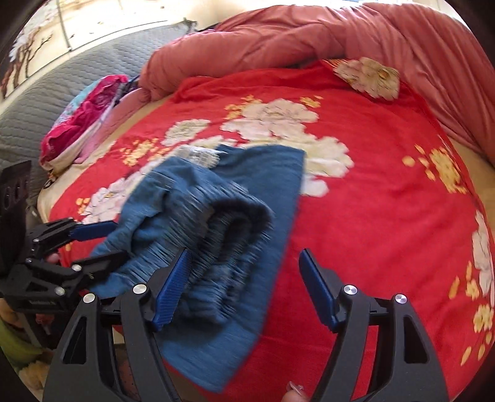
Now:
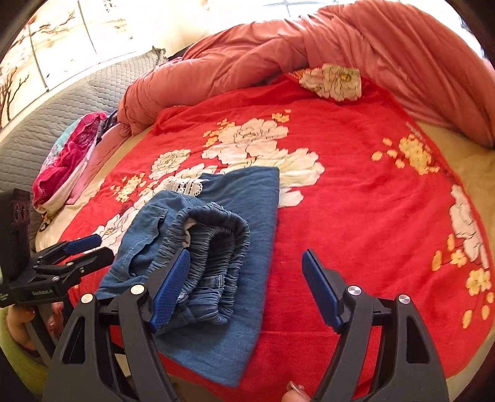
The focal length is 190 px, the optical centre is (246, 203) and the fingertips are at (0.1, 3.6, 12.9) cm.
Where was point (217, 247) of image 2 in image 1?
[229, 233]
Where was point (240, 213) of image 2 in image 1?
[258, 196]
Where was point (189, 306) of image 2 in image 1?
[187, 299]
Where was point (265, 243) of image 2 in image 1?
[280, 234]
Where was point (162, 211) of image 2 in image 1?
[168, 182]
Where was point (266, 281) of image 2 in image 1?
[275, 279]
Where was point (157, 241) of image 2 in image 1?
[161, 217]
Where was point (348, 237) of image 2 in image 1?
[371, 243]
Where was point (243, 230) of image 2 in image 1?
[264, 220]
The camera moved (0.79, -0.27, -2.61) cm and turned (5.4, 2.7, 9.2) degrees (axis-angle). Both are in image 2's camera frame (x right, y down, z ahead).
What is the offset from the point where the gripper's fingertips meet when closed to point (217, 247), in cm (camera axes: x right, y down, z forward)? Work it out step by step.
In image 1: (229, 233)
Lens distortion: small
Without the rotation = (229, 233) rotated by (-5.4, -2.7, -9.2) degrees = (226, 255)
Shift in x = 226 - 217 = 9 px, too small to triangulate
Depth ≈ 15.4 cm
Right of the camera = (x - centre x) · depth / focal length = (217 - 246) · 15.4 / 190 = -2.4 cm
Down from the camera = (y - centre y) · depth / focal length = (247 - 203) · 15.4 / 190 = 3.6 cm
Offset = (right, down, depth) - fingertips = (-2.4, 3.6, 15.4) - (0.1, 3.6, 12.9) = (-2.5, 0.0, 2.5) cm
Between the fingers? no
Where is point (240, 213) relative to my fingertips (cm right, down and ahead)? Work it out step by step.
In image 1: (258, 196)
Lens distortion: small
Without the rotation = (258, 196) rotated by (-5.4, -2.7, -9.2) degrees = (249, 213)
Shift in x = 249 - 240 = 9 px, too small to triangulate
Depth ≈ 19.8 cm
Right of the camera = (x - centre x) · depth / focal length = (240 - 246) · 19.8 / 190 = -0.6 cm
Down from the camera = (y - centre y) · depth / focal length = (213 - 203) · 19.8 / 190 = 1.0 cm
Offset = (right, down, depth) - fingertips = (-0.6, 1.0, 19.8) - (0.1, 3.6, 12.9) = (-0.7, -2.6, 6.9) cm
Between the fingers? no
